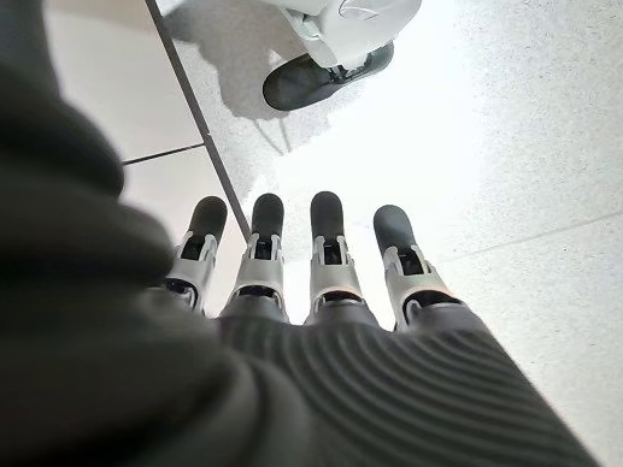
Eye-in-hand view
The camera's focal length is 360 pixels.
Input: Is the camera more than 100 centimeters away from point x=512, y=301? Write 1 for yes and 0 for no.
Output: 0
Input: I'd like the distance from the camera to point x=289, y=182.
Output: Roughly 53.5 centimeters.
Input: Say the depth of point x=600, y=132.
Output: I'd say 49.7 centimeters.
Input: Can you tell how far point x=442, y=179 is from the camera?
Output: I'd say 51.9 centimeters.
Input: Where along the depth axis is point x=451, y=0, counting from the camera?
Output: That's 45.5 centimeters.
Input: In terms of depth, which comes first from the camera: point x=301, y=309 or point x=251, y=113?
Output: Point x=251, y=113 is the nearer one.
